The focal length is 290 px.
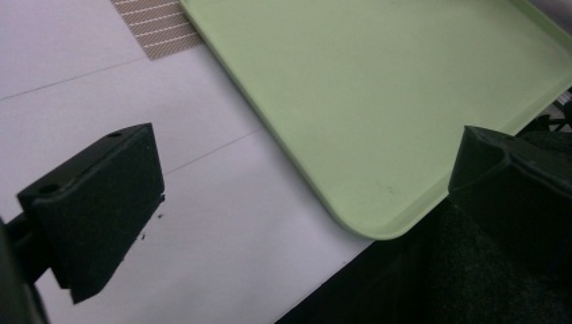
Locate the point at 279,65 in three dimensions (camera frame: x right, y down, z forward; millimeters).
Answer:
(-4, -77, 235)

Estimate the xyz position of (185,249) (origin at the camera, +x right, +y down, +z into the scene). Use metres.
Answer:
(-0.055, 0.048, 0.161)

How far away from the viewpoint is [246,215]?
0.583 ft

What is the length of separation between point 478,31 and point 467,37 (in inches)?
0.93

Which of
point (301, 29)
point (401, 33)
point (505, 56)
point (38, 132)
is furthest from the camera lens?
point (505, 56)

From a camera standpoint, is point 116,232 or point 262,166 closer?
point 116,232

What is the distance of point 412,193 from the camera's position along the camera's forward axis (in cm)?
20.7

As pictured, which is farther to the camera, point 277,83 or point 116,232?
point 277,83

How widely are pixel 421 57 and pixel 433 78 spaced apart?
0.027m

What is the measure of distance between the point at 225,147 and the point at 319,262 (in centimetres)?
9.4

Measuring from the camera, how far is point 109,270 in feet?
0.216

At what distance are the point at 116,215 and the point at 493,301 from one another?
239mm

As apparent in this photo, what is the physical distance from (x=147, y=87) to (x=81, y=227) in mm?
169

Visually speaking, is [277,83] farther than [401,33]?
No

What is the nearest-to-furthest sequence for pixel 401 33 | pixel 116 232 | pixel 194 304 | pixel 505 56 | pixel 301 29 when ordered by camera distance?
pixel 116 232 → pixel 194 304 → pixel 301 29 → pixel 401 33 → pixel 505 56

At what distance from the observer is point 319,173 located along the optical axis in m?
0.197

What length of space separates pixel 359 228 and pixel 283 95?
11.1 centimetres

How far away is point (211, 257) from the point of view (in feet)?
0.532

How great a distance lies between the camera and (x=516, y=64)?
1.020ft

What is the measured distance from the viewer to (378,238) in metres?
0.178

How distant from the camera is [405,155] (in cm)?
22.2

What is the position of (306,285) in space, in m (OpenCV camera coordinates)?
(0.013, 0.071, 0.167)

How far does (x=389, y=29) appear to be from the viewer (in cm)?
29.0
